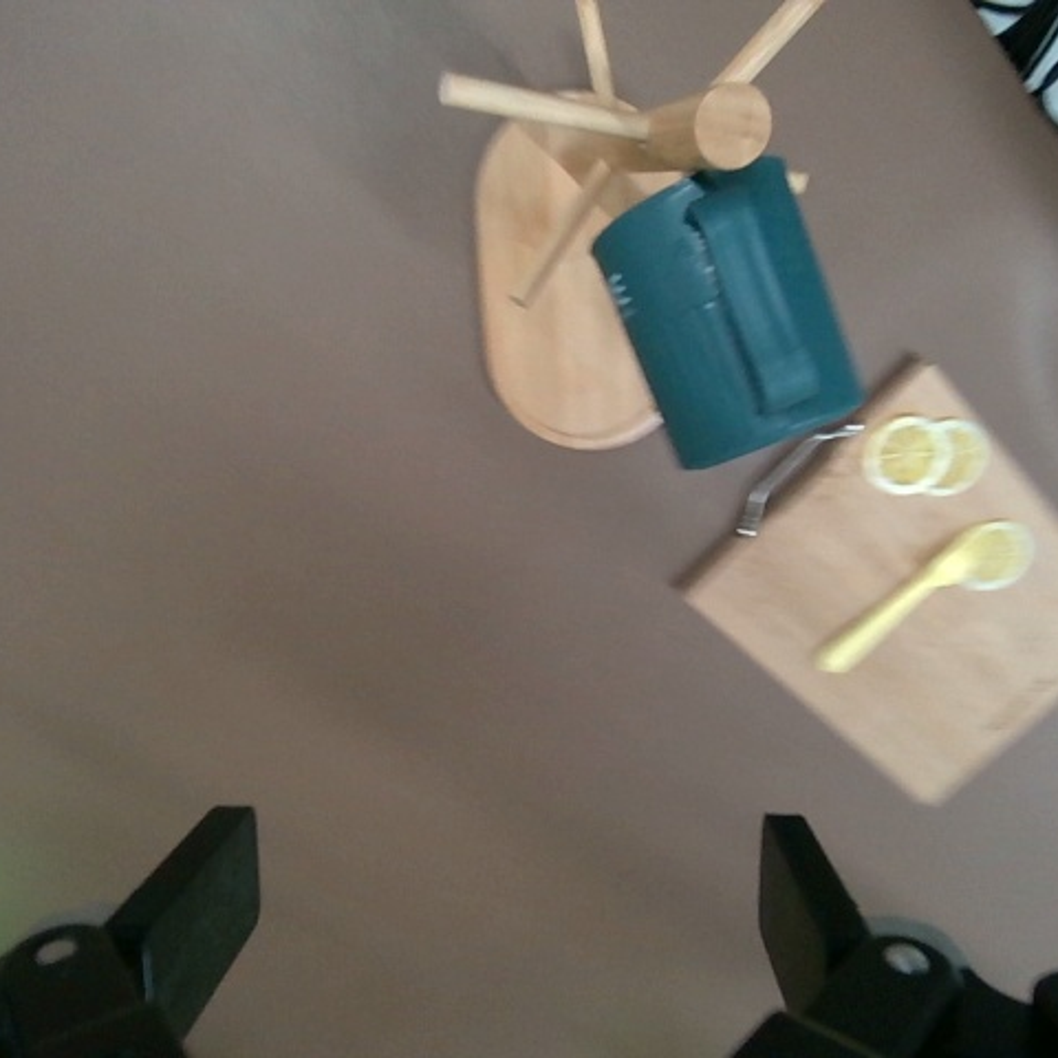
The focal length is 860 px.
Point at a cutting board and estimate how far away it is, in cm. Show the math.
Pixel: (981, 662)
Edges: (810, 706), (1034, 487)
Span in the image = sqrt((1034 - 810)**2 + (706 - 487)**2) = 313 px
True span ~ 23.9 cm
Depth = focal length * true span / span in the image = 860 * 23.9 / 313 = 65.7 cm
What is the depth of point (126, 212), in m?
0.494
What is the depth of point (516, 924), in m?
0.754
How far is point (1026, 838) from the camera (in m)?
0.811
